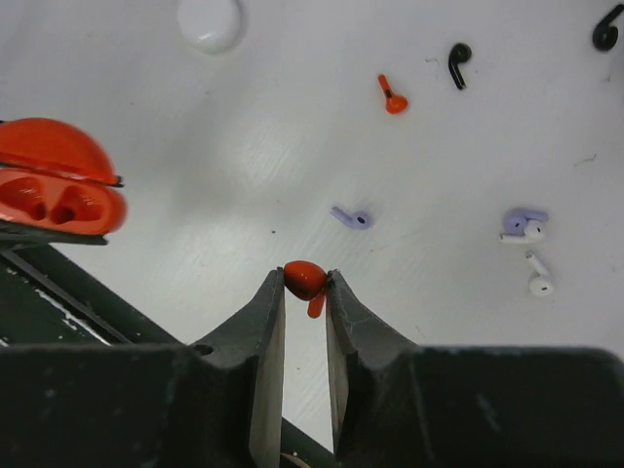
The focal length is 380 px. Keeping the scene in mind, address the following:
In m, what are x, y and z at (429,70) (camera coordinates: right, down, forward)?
(0.089, -0.125, 0.287)

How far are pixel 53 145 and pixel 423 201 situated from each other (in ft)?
0.789

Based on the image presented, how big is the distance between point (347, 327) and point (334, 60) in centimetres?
25.9

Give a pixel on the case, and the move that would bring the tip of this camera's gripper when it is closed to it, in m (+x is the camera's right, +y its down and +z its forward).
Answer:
[58, 191], offset (-0.094, -0.033, -0.006)

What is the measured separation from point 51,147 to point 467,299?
0.281 meters

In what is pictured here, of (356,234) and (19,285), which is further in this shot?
(19,285)

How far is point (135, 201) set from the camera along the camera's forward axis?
0.325 m

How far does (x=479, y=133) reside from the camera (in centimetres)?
28.6

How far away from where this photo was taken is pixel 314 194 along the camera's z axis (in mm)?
305

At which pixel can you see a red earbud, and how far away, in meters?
(305, 281), 0.137 meters

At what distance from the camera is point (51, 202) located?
144mm

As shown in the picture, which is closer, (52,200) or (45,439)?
(45,439)

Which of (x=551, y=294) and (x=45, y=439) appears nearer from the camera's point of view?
(x=45, y=439)

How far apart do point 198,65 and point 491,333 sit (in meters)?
0.318

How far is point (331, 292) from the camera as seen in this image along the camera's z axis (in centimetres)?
11.9

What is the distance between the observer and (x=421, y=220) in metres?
0.296

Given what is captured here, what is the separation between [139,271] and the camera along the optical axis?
33.0 centimetres

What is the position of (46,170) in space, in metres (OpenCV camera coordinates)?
(-0.099, -0.024, 0.141)

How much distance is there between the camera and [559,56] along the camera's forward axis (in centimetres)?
27.5
